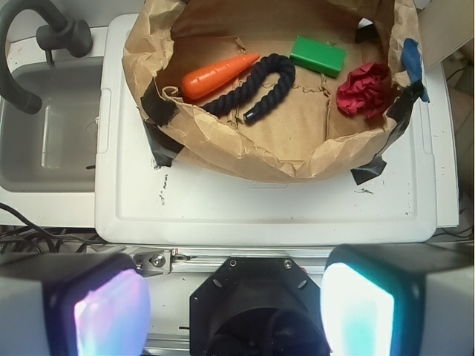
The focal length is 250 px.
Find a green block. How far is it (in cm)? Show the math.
Location: (315, 55)
Edge pixels: (293, 48), (342, 64)
Size in the image = √((342 - 293)² + (64 - 48)²) = 52 px
True size ≈ 6.0 cm
Distance = focal length · true size / size in the image = 250 · 6.0 / 52 = 28.8 cm
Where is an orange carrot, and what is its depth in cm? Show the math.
Location: (198, 83)
Edge pixels: (182, 90), (257, 58)
Size in the image = √((257 - 182)² + (90 - 58)²) = 82 px
True size ≈ 9.4 cm
Distance = focal length · true size / size in the image = 250 · 9.4 / 82 = 28.7 cm
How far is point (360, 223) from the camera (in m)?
0.28
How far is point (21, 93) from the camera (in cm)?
23.3
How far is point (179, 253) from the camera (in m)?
0.28
